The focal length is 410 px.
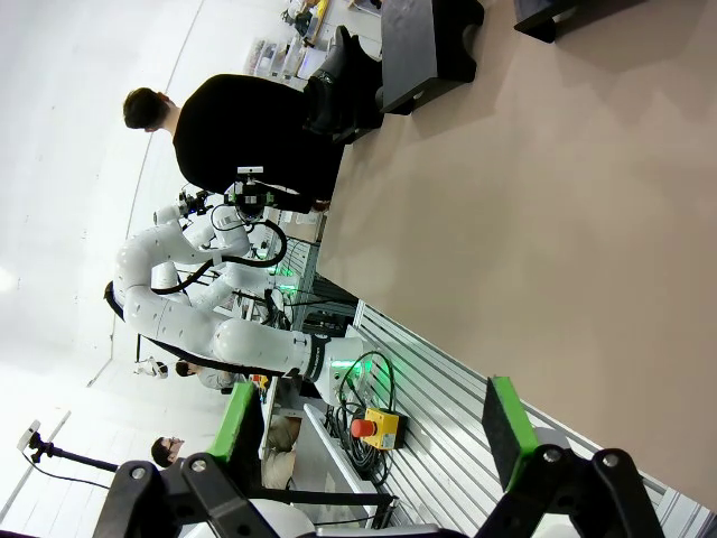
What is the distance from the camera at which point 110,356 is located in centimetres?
431.6

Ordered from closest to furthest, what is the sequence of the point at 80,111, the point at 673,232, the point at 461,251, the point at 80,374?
1. the point at 673,232
2. the point at 461,251
3. the point at 80,374
4. the point at 80,111

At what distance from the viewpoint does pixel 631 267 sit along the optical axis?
10.31 inches

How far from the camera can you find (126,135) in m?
4.31

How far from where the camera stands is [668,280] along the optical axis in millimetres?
227

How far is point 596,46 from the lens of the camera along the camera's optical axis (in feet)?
1.02

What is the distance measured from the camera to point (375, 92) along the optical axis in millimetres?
899

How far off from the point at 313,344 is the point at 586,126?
32.79 inches

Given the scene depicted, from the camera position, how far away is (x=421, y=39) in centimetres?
55.1

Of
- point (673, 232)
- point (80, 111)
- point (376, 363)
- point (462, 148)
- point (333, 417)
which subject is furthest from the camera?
point (80, 111)

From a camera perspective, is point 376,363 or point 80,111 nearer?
point 376,363

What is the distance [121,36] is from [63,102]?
119.9cm

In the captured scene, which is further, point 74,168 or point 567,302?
point 74,168

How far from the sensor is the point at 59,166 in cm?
403.3

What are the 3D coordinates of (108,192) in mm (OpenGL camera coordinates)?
(-3105, 1055, -4278)

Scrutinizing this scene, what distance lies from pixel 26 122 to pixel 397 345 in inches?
229.08

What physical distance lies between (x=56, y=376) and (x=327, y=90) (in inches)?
177.69

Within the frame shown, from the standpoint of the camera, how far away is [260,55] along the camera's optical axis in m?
4.72

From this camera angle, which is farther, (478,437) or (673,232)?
(478,437)

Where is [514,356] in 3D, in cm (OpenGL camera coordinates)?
(15.1, -7.7, -37.1)

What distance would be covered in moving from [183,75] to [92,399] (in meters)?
4.08

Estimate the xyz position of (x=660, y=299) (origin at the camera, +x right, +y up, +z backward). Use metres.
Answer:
(0.213, -0.016, -0.232)

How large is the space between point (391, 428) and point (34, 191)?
17.887 feet
